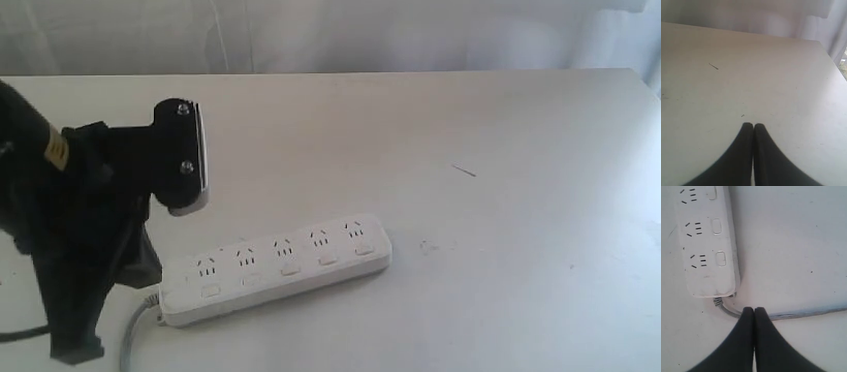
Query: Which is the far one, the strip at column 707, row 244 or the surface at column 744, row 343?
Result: The strip at column 707, row 244
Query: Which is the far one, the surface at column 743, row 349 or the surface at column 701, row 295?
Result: The surface at column 701, row 295
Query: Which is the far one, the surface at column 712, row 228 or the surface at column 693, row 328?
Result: The surface at column 693, row 328
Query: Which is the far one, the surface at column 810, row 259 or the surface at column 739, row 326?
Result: The surface at column 810, row 259
